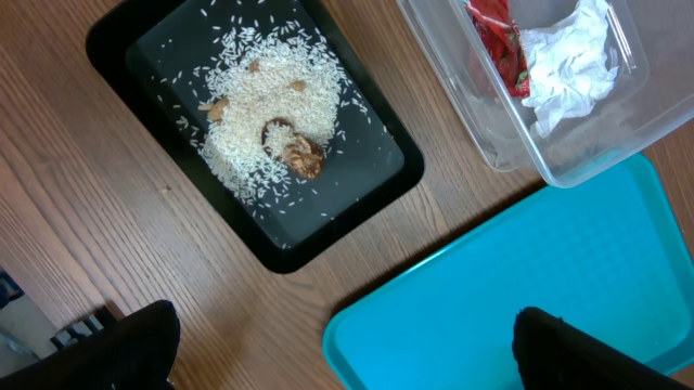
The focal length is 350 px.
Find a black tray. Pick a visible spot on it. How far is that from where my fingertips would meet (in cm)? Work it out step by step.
Where the fingertips would meet: pixel (345, 320), depth ≈ 9.5 cm
Black tray: pixel (374, 171), depth ≈ 36.6 cm
Ahead = object depth - fingertip depth = 36.6 - 9.5 = 27.1 cm
Right of the fingertips ≈ 2.7 cm
Down from the fingertips ≈ -5.9 cm
Straight-line distance = √(ahead² + right² + down²) = √(27.1² + 2.7² + (-5.9)²) = 27.9 cm
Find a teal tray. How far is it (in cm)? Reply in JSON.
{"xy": [579, 255], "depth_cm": 40.6}
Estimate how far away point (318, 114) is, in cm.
34.5
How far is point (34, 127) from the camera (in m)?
0.329
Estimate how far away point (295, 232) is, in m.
0.375
